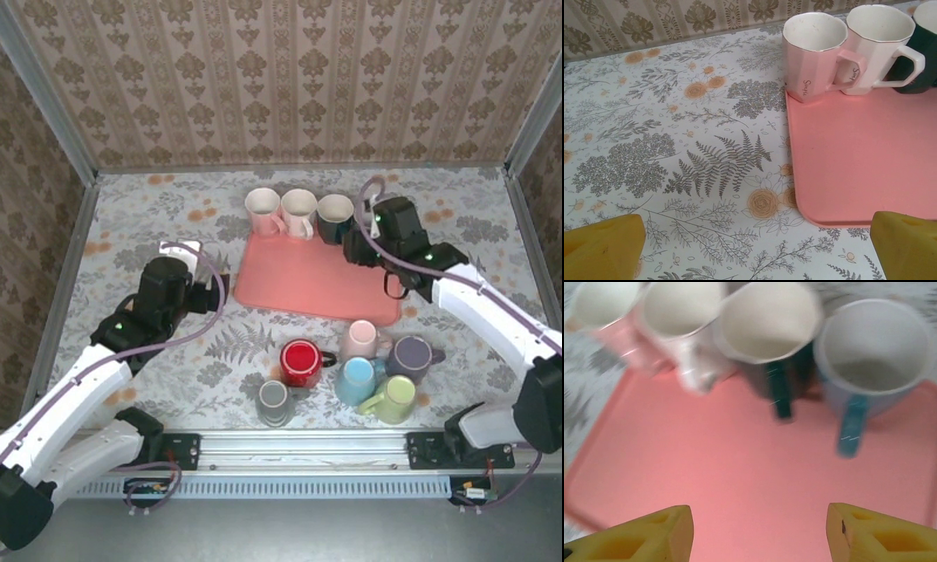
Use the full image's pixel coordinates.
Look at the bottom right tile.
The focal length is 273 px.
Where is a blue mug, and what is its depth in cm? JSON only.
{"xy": [876, 357], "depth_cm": 25.2}
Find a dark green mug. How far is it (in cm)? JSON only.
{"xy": [768, 329], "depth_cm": 24.9}
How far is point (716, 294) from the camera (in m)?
0.25
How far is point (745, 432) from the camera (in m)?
0.30
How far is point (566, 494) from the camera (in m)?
0.32
